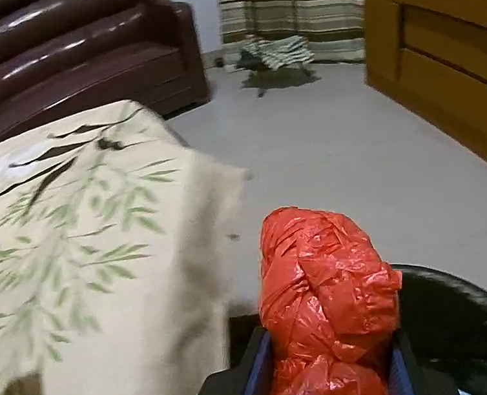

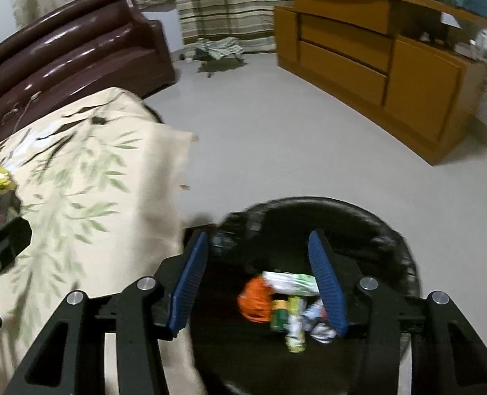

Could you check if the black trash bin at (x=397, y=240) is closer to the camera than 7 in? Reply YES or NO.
NO.
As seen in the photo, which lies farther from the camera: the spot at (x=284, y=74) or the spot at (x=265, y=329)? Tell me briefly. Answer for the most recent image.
The spot at (x=284, y=74) is deeper.
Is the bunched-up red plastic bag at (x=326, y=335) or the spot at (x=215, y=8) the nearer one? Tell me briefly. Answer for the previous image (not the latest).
The bunched-up red plastic bag at (x=326, y=335), by the look of it.
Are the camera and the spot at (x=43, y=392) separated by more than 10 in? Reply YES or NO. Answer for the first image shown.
NO.
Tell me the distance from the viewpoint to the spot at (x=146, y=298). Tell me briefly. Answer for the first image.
About 8.2 in from the camera.
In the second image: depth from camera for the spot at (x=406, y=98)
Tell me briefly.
Roughly 33.3 in from the viewpoint.
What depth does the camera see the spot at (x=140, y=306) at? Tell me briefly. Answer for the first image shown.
I'd say 8.0 in.
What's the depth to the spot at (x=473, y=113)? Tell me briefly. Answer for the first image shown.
I'd say 46.6 in.
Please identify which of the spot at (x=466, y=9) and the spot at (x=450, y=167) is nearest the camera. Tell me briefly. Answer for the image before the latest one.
I'd say the spot at (x=466, y=9).
